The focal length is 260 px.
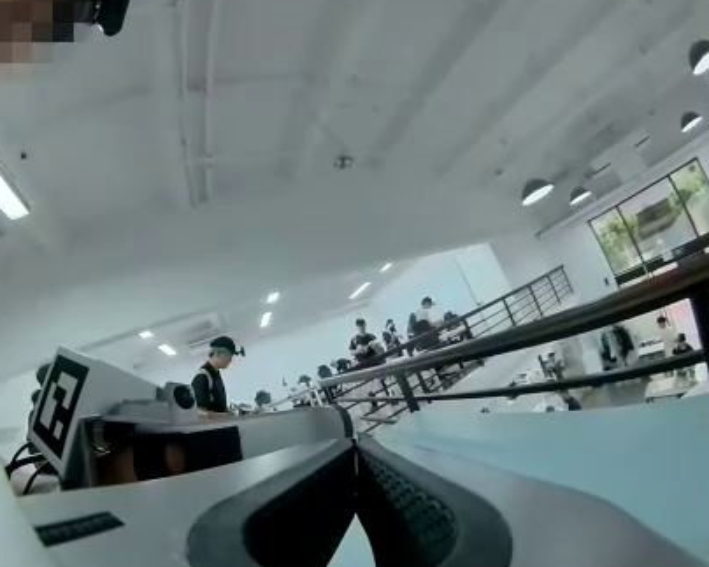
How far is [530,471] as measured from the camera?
0.47 metres

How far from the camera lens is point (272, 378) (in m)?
5.46

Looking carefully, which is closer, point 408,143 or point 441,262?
point 408,143

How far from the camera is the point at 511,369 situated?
3720mm

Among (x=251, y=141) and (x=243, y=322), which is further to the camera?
(x=243, y=322)

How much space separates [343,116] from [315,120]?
382 millimetres

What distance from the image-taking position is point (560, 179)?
560.6cm

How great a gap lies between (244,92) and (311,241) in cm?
190.0

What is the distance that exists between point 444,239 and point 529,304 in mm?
2517

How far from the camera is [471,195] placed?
5068 mm

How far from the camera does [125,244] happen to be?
8.194ft

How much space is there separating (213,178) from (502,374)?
15.875ft

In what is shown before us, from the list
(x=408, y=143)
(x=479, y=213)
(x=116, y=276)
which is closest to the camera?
(x=116, y=276)

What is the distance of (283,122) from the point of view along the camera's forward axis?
2707 millimetres

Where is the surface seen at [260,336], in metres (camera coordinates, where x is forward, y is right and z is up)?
(5.537, -2.059, -1.132)

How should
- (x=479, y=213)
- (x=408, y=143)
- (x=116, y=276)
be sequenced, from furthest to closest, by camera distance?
(x=479, y=213) → (x=408, y=143) → (x=116, y=276)

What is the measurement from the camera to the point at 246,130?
2.60m

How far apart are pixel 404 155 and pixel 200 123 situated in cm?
305.3

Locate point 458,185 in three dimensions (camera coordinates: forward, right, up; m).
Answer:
(4.949, 2.049, 1.970)

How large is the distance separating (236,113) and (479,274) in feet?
16.44

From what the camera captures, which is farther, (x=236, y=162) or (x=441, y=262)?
(x=441, y=262)

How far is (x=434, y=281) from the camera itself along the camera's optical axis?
17.690ft

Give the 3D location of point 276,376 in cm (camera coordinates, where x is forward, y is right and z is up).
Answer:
(547.9, -172.9, -203.0)
